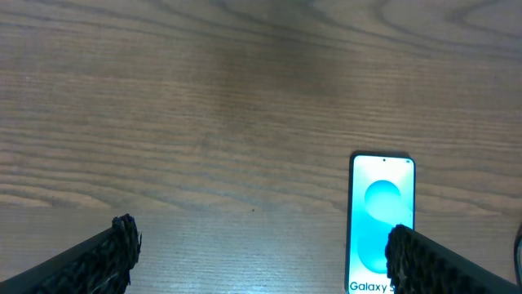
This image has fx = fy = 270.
the phone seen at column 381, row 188 side relative to gripper (left/right) = right
remaining end effector advance to the phone (cm) = 17.7
